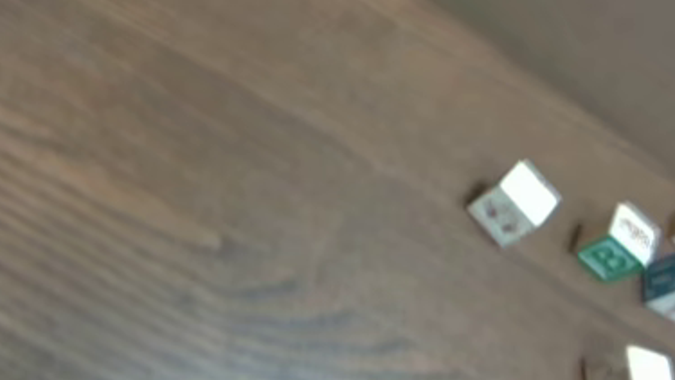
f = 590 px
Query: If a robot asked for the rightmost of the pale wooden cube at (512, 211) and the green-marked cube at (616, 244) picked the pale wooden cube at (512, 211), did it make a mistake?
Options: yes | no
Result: yes
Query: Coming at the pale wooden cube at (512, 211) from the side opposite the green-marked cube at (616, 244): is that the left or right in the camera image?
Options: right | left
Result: left
